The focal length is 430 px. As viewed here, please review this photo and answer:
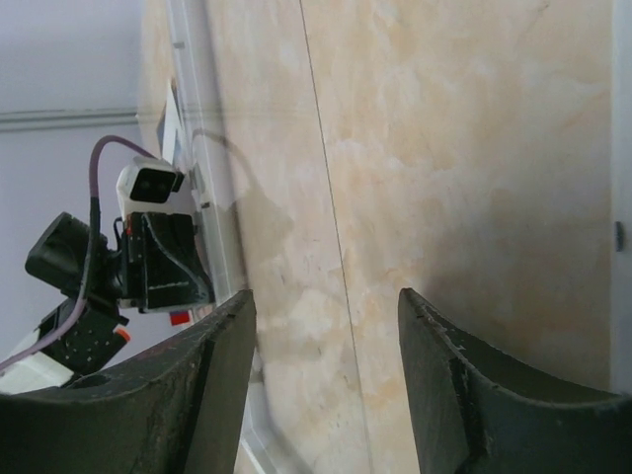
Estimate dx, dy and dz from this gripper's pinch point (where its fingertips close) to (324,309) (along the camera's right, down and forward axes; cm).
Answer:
(0.1, 1.7, 8.0)

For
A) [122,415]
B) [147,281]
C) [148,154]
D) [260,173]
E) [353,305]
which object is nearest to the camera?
[122,415]

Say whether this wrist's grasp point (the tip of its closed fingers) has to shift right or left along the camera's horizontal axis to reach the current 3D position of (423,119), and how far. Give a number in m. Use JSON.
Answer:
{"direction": "right", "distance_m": 0.030}

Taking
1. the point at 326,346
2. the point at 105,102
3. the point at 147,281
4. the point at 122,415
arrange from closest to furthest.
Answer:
1. the point at 122,415
2. the point at 326,346
3. the point at 147,281
4. the point at 105,102

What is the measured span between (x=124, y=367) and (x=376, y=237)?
10.8cm

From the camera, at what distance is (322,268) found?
8.71 inches

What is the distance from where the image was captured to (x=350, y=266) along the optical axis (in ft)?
0.637

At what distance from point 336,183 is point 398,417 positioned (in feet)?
0.342

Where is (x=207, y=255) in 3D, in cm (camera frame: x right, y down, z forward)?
(-10.1, 1.7, 40.6)

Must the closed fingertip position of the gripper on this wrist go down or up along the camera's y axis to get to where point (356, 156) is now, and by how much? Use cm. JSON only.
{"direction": "up", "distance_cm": 5.4}

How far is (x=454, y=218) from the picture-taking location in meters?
0.127

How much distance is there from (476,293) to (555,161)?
0.046 meters

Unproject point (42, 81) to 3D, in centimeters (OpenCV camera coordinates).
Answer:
(-49.6, -28.3, 79.7)

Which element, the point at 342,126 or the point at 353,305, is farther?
the point at 353,305

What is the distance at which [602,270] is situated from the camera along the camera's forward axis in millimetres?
89

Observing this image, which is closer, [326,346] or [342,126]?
[342,126]

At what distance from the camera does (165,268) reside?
42.6 cm

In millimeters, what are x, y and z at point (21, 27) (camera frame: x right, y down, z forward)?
(-431, -308, 644)

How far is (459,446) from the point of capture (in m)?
0.078

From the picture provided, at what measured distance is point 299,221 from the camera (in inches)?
9.34

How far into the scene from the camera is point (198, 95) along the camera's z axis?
0.350 m

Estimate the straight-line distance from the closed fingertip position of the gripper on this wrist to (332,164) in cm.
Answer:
6.9

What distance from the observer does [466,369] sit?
79 mm

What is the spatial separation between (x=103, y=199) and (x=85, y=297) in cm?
56.3

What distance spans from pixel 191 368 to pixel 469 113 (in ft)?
0.310

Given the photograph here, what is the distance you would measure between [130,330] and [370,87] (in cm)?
94.0
